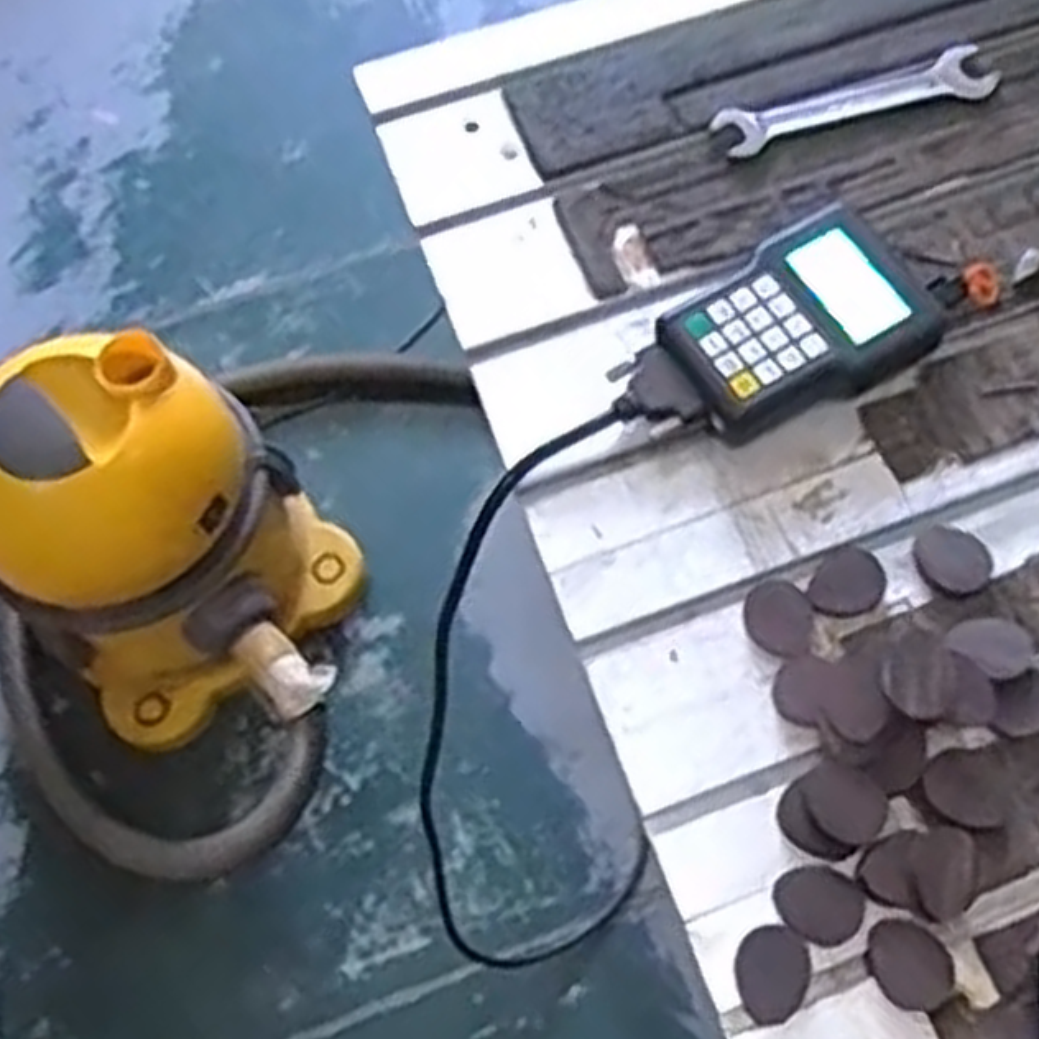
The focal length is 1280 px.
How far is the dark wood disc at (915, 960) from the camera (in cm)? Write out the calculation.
Edge pixels: (909, 919), (909, 1011)
True size across the line of sight ≈ 4.4 cm
Size in pixels = 1011 - 919 = 92 px
Depth = focal length × true size / size in pixels = 1280 × 4.4 / 92 = 61.2 cm
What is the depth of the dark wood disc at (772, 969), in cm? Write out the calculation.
Edge pixels: (772, 923), (772, 1025)
True size across the line of sight ≈ 4.9 cm
Size in pixels = 1025 - 923 = 102 px
Depth = focal length × true size / size in pixels = 1280 × 4.9 / 102 = 61.5 cm
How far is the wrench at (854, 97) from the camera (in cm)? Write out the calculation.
Edge pixels: (732, 144), (1000, 77)
True size across the line of sight ≈ 18.2 cm
Size in pixels = √((1000 - 732)² + (144 - 77)²) = 276 px
Depth = focal length × true size / size in pixels = 1280 × 18.2 / 276 = 84.4 cm
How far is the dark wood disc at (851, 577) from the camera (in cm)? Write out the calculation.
Edge pixels: (807, 584), (886, 584)
True size across the line of sight ≈ 4.3 cm
Size in pixels = 886 - 807 = 79 px
Depth = focal length × true size / size in pixels = 1280 × 4.3 / 79 = 69.7 cm
